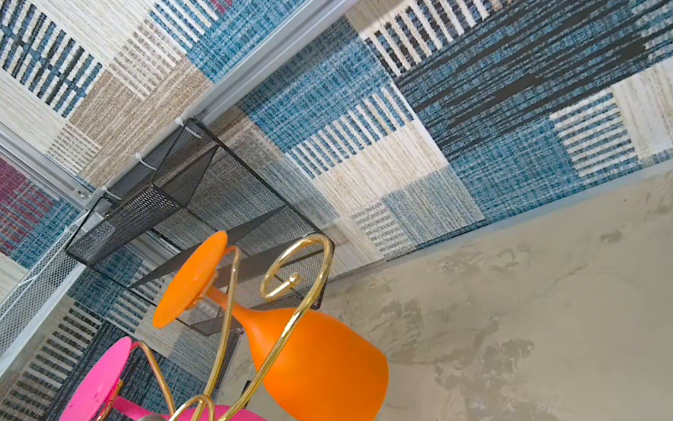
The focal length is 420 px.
Query: Between pixel (348, 375) and pixel (30, 391), what's closest to the camera?
Result: pixel (348, 375)
Query: Which is the more faraway one, pixel (489, 127) or pixel (318, 353)?
Result: pixel (489, 127)
Query: Measure how far pixel (19, 346) and pixel (348, 375) are from each other. Report lengths in centimeters. Digits only.
Result: 60.2
Query: Estimate the distance between the camera and pixel (627, 295). Report lengths in centimeters. Digits only.
Result: 43.3
Query: I need the actual distance from pixel (627, 295) to pixel (3, 28), not the on-screen one. Report lengths in centimeters. Digits only.
Result: 87.0
Query: Where along the depth axis is pixel (19, 346), counting from the camera, in centimeters? Digits only.
Result: 65.5
Query: If I'm looking through this camera, how far away is pixel (3, 28), in centimeters? Digits only.
Result: 63.5
